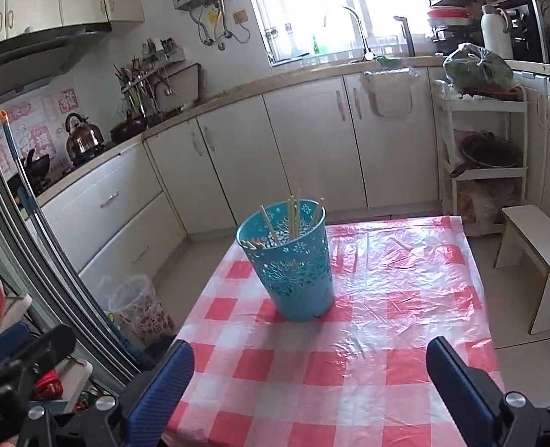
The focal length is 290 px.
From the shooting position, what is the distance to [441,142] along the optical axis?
105.2 centimetres

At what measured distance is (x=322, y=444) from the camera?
247mm

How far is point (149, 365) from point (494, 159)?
1.494 metres

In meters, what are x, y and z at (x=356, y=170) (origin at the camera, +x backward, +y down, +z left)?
(-1.314, -0.261, -0.380)

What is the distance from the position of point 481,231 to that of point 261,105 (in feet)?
3.724

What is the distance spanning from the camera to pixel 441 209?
128.6 cm

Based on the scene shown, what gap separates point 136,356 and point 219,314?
47.2 centimetres

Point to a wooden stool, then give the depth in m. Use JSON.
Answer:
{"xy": [543, 253], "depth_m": 0.536}

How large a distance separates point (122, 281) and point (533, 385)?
156.5cm

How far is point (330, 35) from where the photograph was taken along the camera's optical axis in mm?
1493

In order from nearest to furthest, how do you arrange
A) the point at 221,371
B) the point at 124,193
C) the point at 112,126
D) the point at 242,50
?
the point at 221,371 → the point at 124,193 → the point at 242,50 → the point at 112,126

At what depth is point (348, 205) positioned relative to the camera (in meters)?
1.429

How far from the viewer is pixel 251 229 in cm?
44.7

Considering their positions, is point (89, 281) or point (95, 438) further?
point (89, 281)

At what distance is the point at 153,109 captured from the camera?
1.807 meters

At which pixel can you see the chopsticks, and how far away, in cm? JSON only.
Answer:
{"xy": [292, 219], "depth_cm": 45.9}

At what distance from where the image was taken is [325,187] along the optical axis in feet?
4.627

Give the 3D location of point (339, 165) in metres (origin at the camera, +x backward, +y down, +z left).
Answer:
(-1.325, -0.281, -0.302)

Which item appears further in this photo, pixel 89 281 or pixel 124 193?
pixel 124 193
